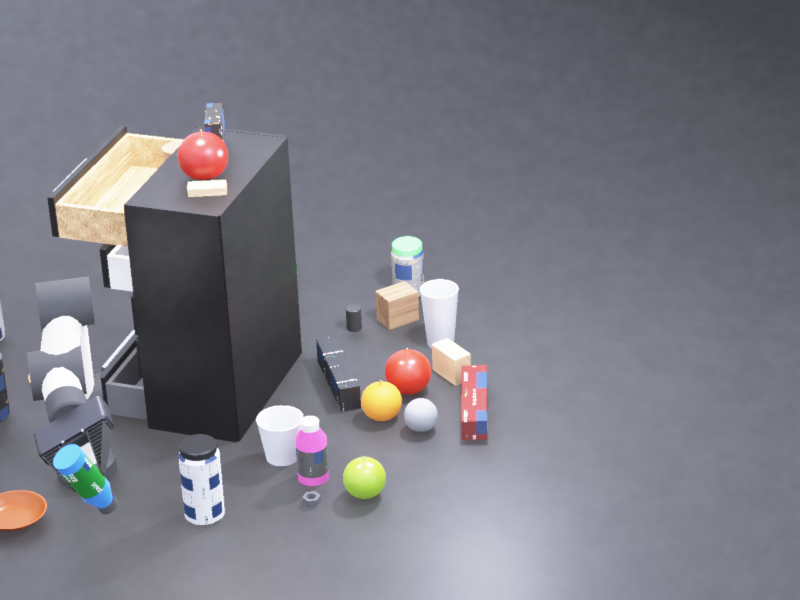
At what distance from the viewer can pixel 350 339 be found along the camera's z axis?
12.897ft

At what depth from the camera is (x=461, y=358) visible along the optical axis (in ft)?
12.34

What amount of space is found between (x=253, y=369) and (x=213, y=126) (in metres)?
0.42

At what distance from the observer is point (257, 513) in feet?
11.36

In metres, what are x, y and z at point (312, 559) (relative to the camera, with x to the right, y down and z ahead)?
(-0.137, 0.407, 3.350)

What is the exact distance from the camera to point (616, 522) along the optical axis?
3407 millimetres

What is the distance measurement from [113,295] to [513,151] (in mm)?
982

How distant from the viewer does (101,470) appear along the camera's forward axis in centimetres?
310.2

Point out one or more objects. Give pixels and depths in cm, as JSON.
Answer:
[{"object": "cup", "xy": [279, 433], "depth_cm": 353.3}]

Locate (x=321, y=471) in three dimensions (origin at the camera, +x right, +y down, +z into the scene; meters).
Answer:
(-0.129, 0.282, 3.517)

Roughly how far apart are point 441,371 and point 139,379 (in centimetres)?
53.9

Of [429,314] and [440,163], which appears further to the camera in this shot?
[440,163]

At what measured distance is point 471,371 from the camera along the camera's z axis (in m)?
3.74

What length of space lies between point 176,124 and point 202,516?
5.082 ft

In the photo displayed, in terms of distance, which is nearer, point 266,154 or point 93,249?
point 266,154

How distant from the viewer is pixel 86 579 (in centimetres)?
332.5

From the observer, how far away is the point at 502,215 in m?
4.34

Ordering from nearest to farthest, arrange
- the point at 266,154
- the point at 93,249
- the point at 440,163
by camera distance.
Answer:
the point at 266,154
the point at 93,249
the point at 440,163
